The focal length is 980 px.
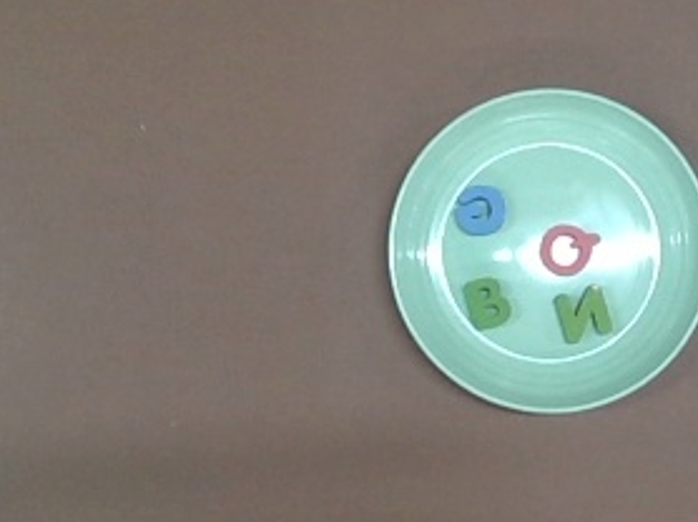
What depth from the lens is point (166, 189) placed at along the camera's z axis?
2.121 ft

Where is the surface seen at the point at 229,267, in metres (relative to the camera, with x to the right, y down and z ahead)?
(-0.074, 0.004, 0.636)

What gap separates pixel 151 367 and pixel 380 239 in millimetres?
166

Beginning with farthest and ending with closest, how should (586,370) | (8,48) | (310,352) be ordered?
(8,48), (310,352), (586,370)

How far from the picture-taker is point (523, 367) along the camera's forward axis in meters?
0.591

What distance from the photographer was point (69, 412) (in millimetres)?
646

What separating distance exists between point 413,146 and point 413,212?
4.7 cm

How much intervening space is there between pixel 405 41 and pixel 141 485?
0.328 m

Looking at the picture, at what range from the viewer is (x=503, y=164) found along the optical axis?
0.604 meters

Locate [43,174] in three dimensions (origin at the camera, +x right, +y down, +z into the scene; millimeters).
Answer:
(-194, -56, 661)

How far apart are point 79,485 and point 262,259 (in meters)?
0.184

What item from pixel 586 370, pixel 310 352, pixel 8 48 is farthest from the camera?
pixel 8 48

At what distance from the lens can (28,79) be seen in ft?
2.188

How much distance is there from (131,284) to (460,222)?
0.702ft

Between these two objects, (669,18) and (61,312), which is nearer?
(669,18)

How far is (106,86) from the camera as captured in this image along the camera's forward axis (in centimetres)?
65.8

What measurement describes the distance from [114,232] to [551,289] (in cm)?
28.1

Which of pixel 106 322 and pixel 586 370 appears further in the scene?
pixel 106 322

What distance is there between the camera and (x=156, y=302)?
2.108 feet

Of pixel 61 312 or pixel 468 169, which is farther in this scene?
pixel 61 312

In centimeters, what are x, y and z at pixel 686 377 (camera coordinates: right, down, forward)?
(21.0, 7.3, 58.3)

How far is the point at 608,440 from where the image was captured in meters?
0.589

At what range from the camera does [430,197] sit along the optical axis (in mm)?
604
